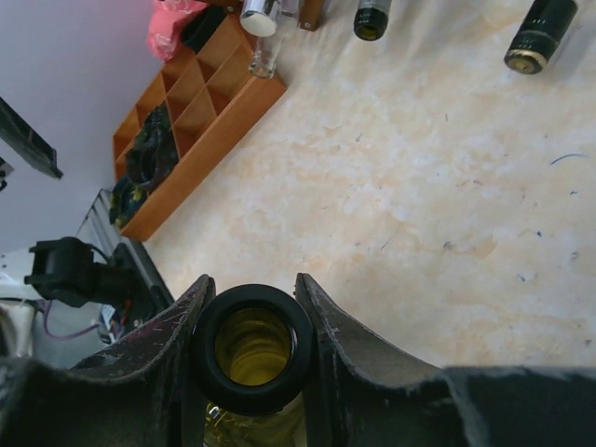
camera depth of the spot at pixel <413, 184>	37.4 cm
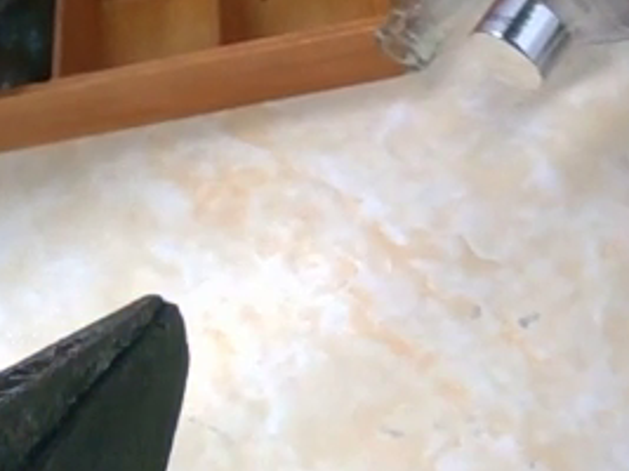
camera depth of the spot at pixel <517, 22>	36.7 cm
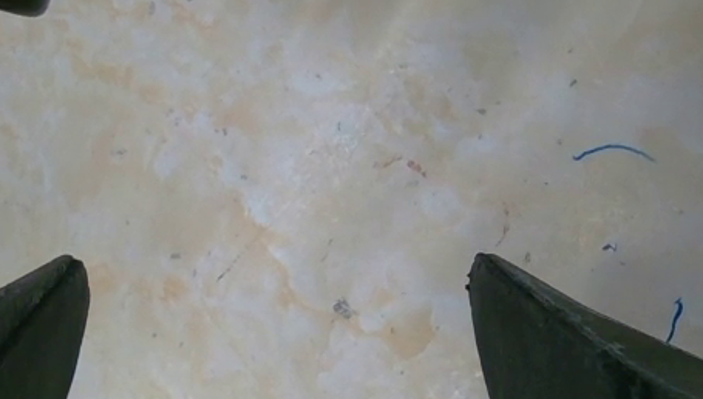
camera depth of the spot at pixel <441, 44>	22.7 cm
